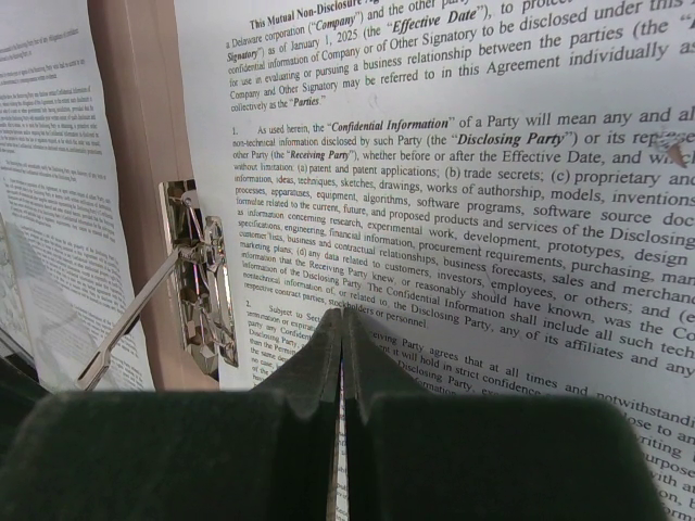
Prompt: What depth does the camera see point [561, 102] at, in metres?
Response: approx. 0.099 metres

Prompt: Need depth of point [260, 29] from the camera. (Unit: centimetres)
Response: approx. 14.2 centimetres

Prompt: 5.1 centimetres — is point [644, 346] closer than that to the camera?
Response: no

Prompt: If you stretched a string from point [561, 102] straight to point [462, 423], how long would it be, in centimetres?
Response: approx. 9.3 centimetres

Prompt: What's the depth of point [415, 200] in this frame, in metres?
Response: approx. 0.125 metres

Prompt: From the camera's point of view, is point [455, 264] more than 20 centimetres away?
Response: no

